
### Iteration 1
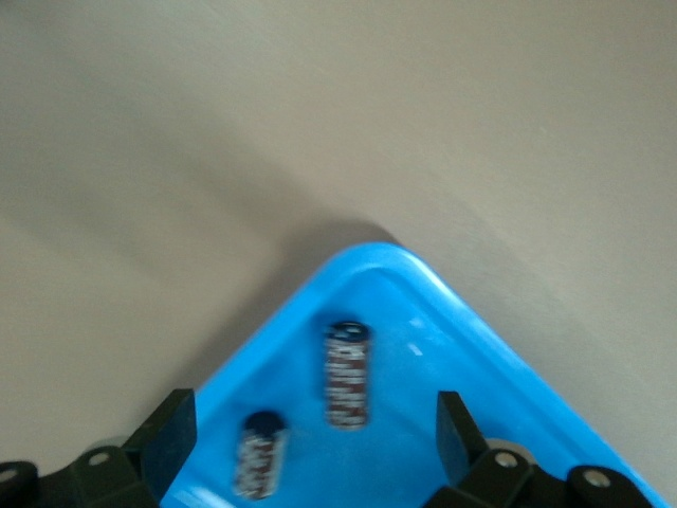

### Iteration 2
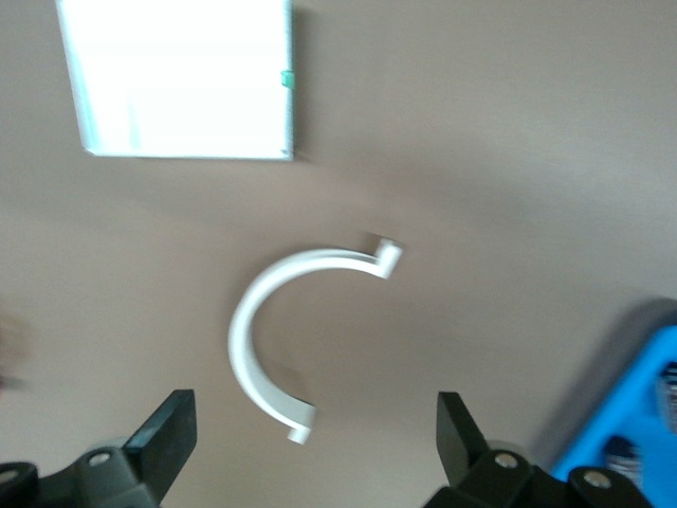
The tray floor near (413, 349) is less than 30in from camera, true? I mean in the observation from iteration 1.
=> Yes.
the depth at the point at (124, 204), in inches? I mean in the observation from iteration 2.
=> It's 12.2in away.
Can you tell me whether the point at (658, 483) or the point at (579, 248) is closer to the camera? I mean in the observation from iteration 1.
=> It looks like the point at (579, 248) is nearer.
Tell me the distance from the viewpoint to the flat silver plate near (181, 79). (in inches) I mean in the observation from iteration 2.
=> Roughly 9.6in from the viewpoint.
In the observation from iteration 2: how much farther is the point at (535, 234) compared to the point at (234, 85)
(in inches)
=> The point at (535, 234) is 2.9in farther back.
